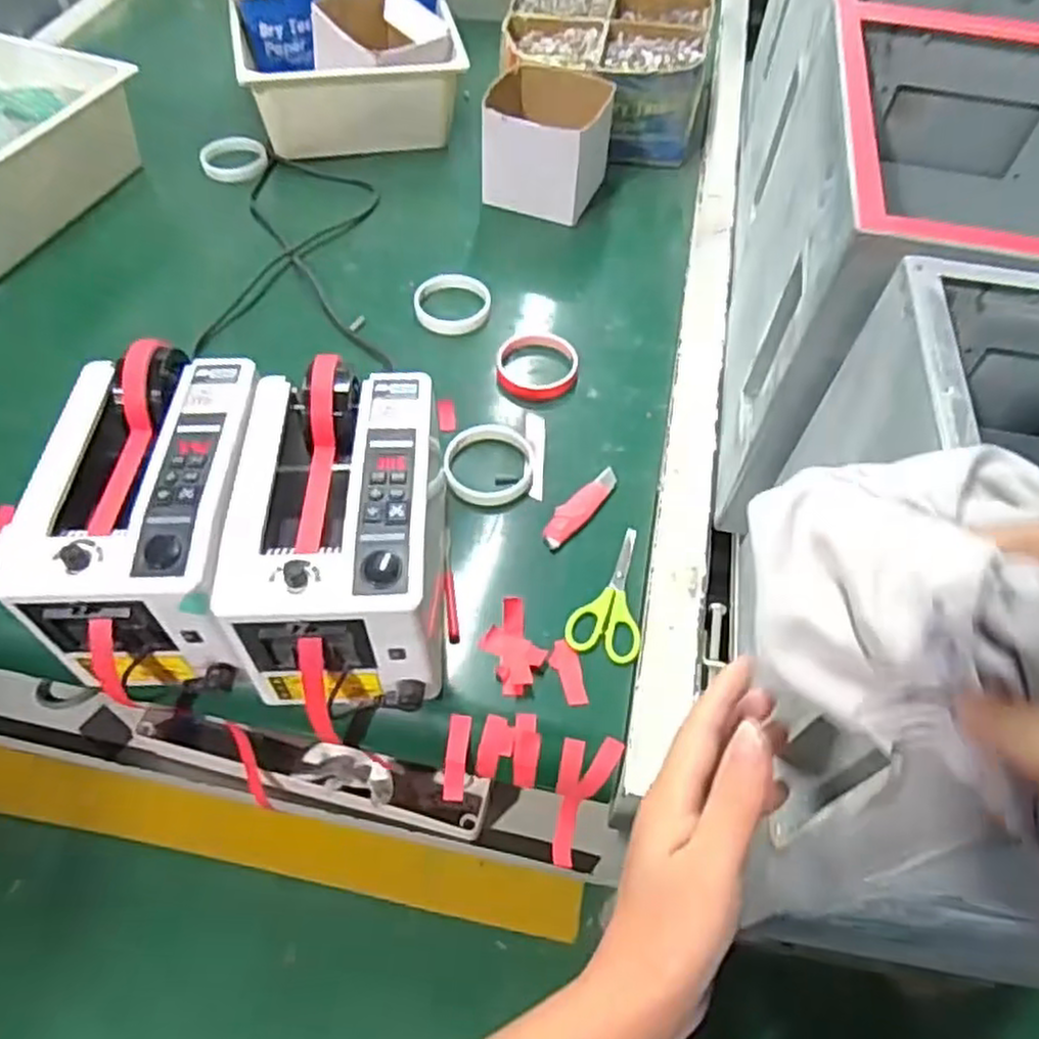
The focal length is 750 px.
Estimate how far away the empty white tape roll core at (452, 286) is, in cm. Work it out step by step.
Edge pixels: (413, 305), (491, 305)
Actual span across the view ≈ 8.7 cm
Span in the image = 491 - 413 = 78 px
Distance = focal length · actual span / span in the image = 750 · 8.7 / 78 = 83.7 cm
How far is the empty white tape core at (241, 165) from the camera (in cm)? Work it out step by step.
Edge pixels: (198, 160), (268, 160)
Actual span across the view ≈ 9.4 cm
Span in the image = 268 - 198 = 70 px
Distance = focal length · actual span / span in the image = 750 · 9.4 / 70 = 100.7 cm
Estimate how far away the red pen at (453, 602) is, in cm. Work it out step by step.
Edge pixels: (448, 569), (454, 644)
Actual span across the view ≈ 6.3 cm
Span in the image = √((454 - 448)² + (644 - 569)²) = 75 px
Distance = focal length · actual span / span in the image = 750 · 6.3 / 75 = 63.0 cm
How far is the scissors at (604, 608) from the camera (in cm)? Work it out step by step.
Edge pixels: (628, 529), (634, 662)
Actual span across the view ≈ 11.4 cm
Span in the image = √((634 - 628)² + (662 - 529)²) = 133 px
Distance = focal length · actual span / span in the image = 750 · 11.4 / 133 = 64.3 cm
